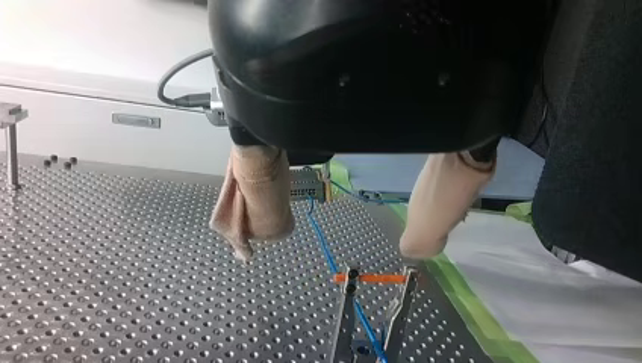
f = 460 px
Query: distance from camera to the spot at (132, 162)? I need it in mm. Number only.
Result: 1198
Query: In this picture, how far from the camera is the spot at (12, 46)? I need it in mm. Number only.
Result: 1257
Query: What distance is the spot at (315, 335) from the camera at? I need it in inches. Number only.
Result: 16.7
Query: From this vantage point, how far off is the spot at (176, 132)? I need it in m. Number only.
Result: 1.205
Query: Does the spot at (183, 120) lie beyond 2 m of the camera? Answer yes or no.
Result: No
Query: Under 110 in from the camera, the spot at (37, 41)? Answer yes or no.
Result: Yes
